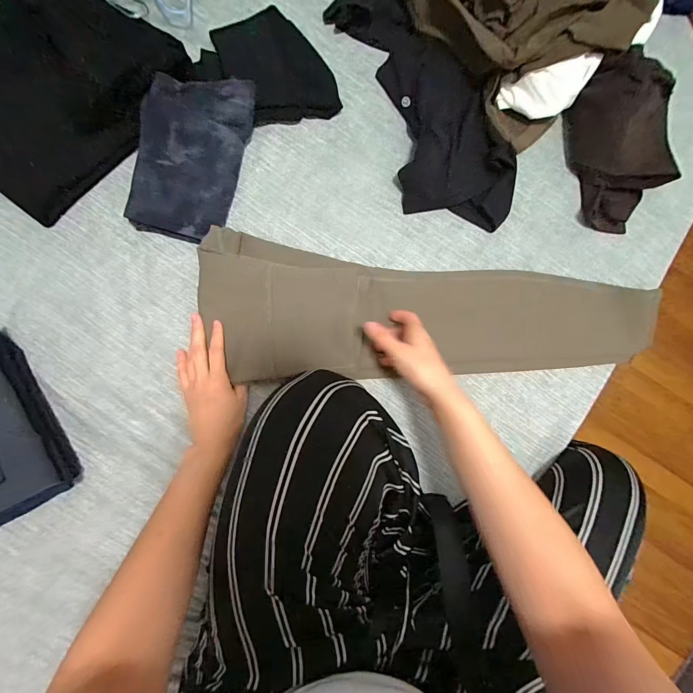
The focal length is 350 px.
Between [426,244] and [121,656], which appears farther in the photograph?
[426,244]

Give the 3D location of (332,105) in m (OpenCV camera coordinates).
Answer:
(-0.021, -0.363, 0.530)

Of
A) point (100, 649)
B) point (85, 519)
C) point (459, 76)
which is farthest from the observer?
point (459, 76)

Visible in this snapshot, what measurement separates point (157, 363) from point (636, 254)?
0.723 m

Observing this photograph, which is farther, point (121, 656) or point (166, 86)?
point (166, 86)

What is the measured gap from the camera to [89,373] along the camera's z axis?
469mm

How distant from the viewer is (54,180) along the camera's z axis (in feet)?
1.570

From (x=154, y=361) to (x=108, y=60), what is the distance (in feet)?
1.265

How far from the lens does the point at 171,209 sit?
0.476 meters

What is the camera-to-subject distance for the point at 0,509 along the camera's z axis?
1.270ft

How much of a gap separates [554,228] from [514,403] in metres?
0.272

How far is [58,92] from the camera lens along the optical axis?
1.509ft

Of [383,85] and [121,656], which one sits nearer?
[121,656]

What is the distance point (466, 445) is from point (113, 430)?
1.450ft

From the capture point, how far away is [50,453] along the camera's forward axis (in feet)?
1.364

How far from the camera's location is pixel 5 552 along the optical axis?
442 mm

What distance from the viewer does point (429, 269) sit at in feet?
1.717

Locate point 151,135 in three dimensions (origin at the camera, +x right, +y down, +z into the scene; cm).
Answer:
(-25.8, -27.9, 46.4)

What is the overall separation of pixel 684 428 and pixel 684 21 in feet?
3.136

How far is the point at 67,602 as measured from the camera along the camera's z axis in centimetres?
44.8

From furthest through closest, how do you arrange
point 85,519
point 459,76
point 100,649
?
point 459,76 > point 85,519 > point 100,649

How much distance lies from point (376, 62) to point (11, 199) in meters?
0.565

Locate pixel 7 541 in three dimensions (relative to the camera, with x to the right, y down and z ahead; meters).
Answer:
(-0.428, 0.246, 0.443)
